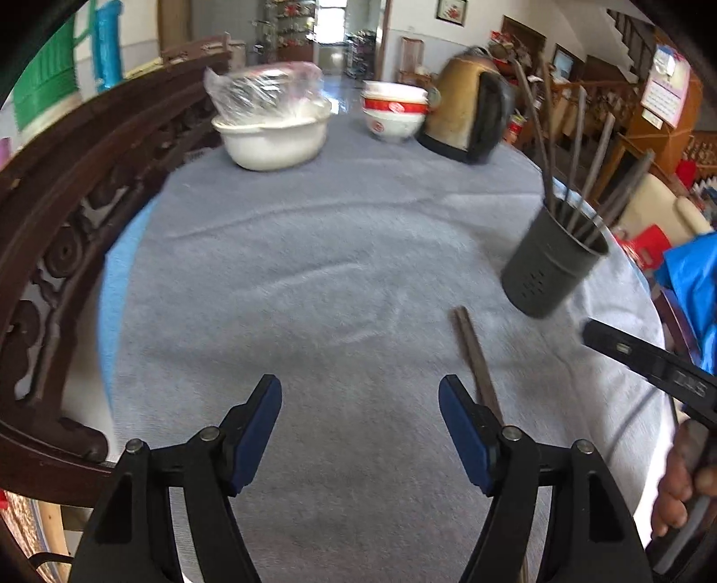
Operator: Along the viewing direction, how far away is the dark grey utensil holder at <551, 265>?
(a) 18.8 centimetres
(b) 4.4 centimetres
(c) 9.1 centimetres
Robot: a
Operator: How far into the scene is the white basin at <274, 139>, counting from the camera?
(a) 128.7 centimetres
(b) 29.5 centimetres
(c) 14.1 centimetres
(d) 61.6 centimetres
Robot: b
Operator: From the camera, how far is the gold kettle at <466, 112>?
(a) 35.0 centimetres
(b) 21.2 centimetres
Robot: a
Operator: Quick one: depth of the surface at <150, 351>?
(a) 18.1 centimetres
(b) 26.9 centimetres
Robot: a
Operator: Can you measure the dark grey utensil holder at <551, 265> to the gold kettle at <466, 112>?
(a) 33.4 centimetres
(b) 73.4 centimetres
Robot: a
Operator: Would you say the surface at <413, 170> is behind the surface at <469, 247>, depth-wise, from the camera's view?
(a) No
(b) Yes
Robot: b
